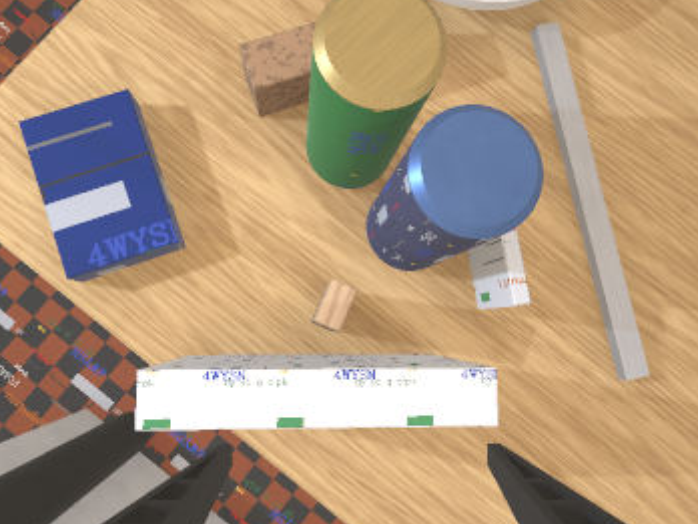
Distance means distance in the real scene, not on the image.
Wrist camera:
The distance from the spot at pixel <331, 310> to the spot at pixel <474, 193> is 93 mm.
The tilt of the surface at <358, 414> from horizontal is 0°.
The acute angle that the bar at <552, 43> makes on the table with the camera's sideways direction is 78°.
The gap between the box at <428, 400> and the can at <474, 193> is 49 mm.
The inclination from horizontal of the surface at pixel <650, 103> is 0°.
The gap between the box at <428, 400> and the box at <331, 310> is 14 mm.
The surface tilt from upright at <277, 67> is 90°.
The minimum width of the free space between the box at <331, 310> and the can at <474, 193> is 30 mm.
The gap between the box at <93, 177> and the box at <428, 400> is 61 mm.
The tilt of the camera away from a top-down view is 9°.
